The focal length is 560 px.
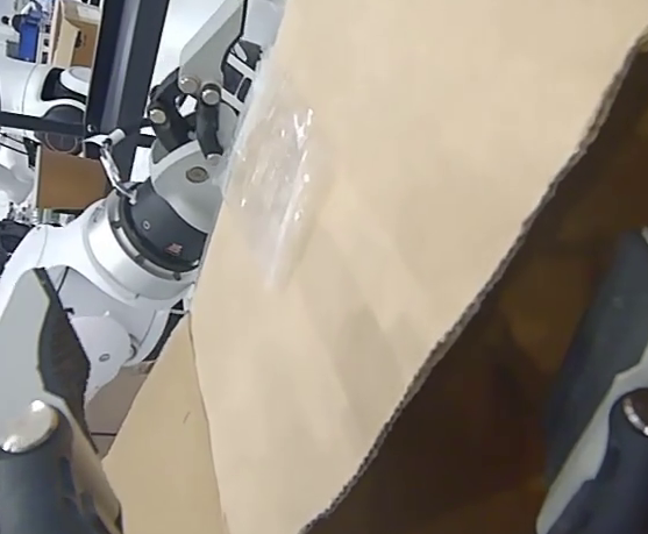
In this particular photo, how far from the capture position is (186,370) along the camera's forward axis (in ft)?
0.751

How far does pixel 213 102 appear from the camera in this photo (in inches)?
10.39

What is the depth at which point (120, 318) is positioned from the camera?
35.3 centimetres

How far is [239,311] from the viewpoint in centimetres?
18.4
